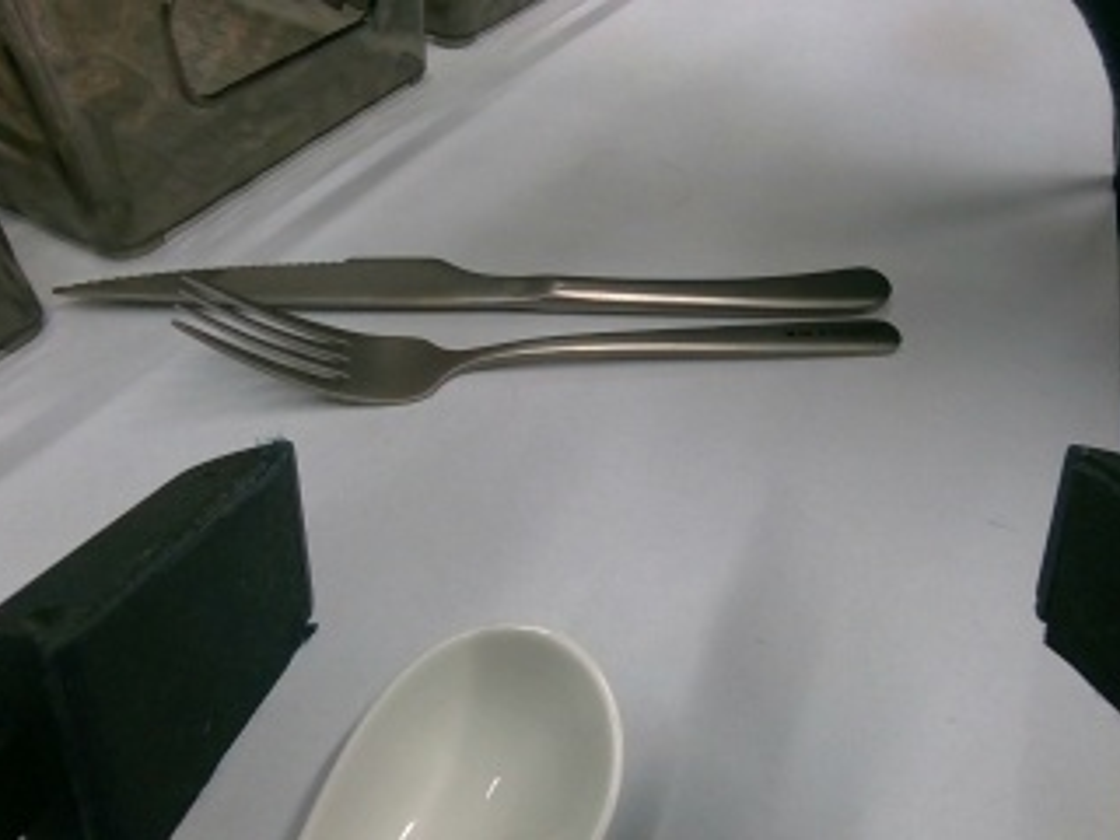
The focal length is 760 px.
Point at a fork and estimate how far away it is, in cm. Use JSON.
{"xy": [439, 355], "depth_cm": 20.0}
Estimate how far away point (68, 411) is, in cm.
17.6
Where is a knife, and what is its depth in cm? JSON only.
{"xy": [439, 281], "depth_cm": 21.7}
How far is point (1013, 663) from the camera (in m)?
0.162
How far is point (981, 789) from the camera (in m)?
0.143
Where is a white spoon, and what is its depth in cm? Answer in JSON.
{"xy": [477, 743], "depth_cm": 13.8}
